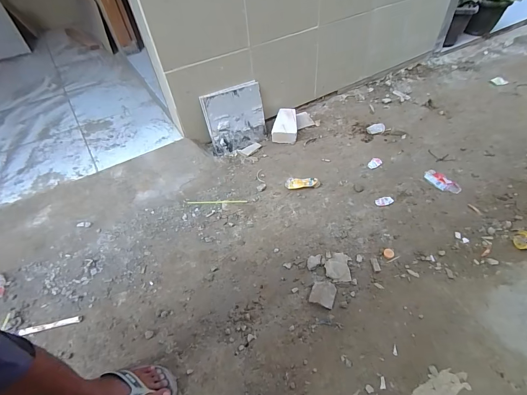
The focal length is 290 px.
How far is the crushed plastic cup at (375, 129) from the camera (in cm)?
159.0
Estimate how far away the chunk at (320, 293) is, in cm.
98.0
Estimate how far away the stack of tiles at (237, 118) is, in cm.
143.2
